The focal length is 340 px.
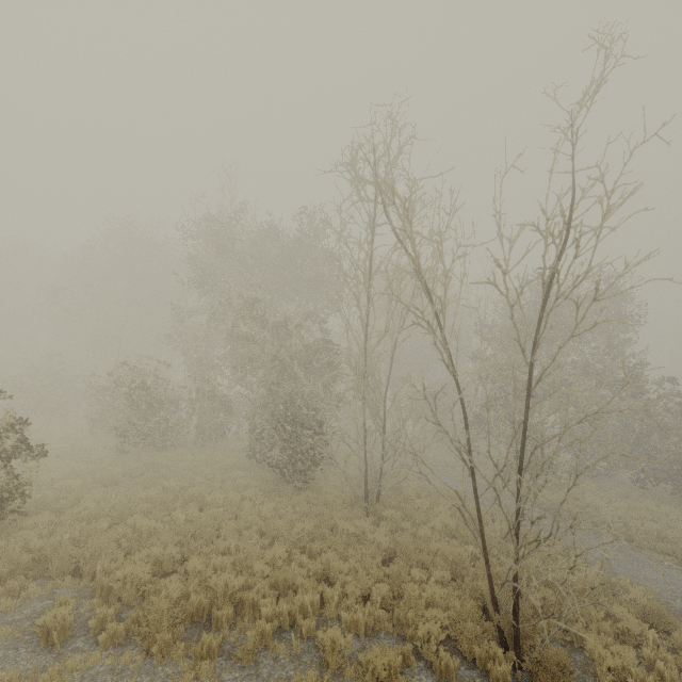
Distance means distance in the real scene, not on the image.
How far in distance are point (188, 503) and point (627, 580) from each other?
43.4ft

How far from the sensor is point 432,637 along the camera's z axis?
19.1ft

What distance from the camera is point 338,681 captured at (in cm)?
524

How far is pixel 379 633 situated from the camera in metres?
6.38

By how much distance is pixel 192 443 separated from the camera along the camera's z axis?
2061 centimetres

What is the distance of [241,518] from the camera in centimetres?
1077

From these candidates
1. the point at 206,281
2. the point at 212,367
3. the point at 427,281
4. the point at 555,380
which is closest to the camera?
the point at 555,380

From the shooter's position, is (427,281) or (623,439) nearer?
(427,281)

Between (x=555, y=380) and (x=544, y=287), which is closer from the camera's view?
(x=544, y=287)

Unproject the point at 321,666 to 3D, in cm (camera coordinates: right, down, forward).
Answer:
(-32, 524, 549)

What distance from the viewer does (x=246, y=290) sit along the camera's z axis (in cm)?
1823

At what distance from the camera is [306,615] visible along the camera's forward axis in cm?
663

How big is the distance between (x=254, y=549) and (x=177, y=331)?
15467 millimetres

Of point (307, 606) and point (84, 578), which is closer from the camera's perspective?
point (307, 606)

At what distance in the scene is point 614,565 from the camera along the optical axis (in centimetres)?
1036

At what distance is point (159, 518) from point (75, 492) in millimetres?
3122

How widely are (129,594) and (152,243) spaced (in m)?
25.9

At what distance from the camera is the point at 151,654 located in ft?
17.8

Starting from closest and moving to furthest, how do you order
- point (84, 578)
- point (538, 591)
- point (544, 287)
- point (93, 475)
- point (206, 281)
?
point (544, 287), point (84, 578), point (538, 591), point (93, 475), point (206, 281)

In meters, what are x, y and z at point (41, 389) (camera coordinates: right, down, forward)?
(-20.19, 3.26, 22.95)

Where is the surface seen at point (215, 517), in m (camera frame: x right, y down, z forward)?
(-3.72, 5.24, 10.14)

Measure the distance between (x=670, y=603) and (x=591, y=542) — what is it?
3.40 meters

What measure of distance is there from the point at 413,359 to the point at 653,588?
76.1 ft
